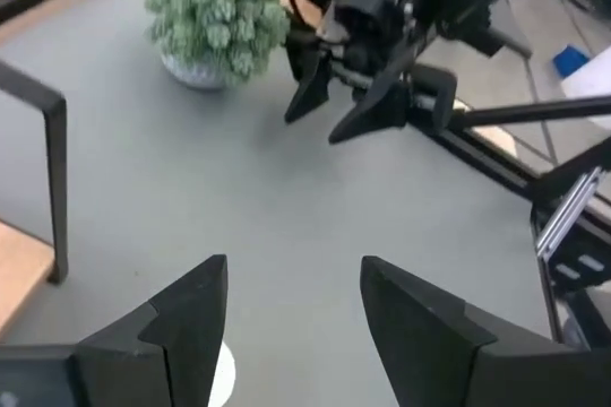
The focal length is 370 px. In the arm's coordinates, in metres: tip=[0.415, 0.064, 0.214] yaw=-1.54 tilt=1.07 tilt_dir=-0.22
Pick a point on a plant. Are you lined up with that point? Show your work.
Plant: pixel (225, 33)
Going straight down, the gripper lands at: (162, 397)
Offset right in the picture ≈ -0.014 m (as if seen from straight overhead; perspective puts the point's pixel right of the landing spot)
Offset up in the picture ≈ 0.270 m
Picture right, in the arm's axes = (cos(yaw), sin(yaw)) = (cos(-1.54), sin(-1.54)) = (0.031, -1.000)
Picture up, in the arm's axes = (-sin(yaw), cos(yaw)) = (1.000, 0.031)
Move = offset right × picture right + offset up × picture up = -0.014 × (0.031, -1.000) + 0.270 × (1.000, 0.031) = (0.270, 0.022) m
Target = tip + move = (0.415, 0.064) + (0.270, 0.022) = (0.685, 0.086) m
Length of the move = √(0.270² + 0.022²) = 0.271 m
Lined up (within 0.02 m)? 0.271 ≥ 0.02, so no
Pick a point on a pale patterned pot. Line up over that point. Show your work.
Pale patterned pot: pixel (199, 75)
Going straight down, the gripper lands at: (162, 397)
Offset right in the picture ≈ -0.022 m (as if seen from straight overhead; perspective puts the point's pixel right of the landing spot)
Offset up in the picture ≈ 0.301 m
Picture right, in the arm's axes = (cos(yaw), sin(yaw)) = (cos(-1.54), sin(-1.54)) = (0.031, -1.000)
Picture up, in the arm's axes = (-sin(yaw), cos(yaw)) = (1.000, 0.031)
Move = offset right × picture right + offset up × picture up = -0.022 × (0.031, -1.000) + 0.301 × (1.000, 0.031) = (0.300, 0.031) m
Target = tip + move = (0.415, 0.064) + (0.300, 0.031) = (0.715, 0.095) m
Length of the move = √(0.300² + 0.031²) = 0.302 m
Lined up before the move (within 0.02 m)? 0.302 ≥ 0.02, so no
